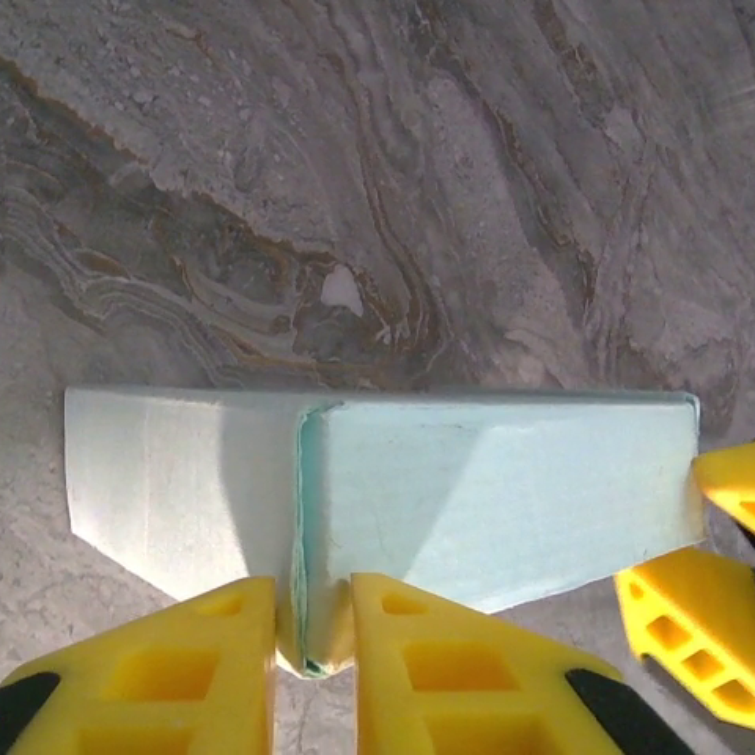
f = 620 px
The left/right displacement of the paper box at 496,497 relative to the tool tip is 3.8 cm to the right.
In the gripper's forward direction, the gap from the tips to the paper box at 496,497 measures 3.2 cm.
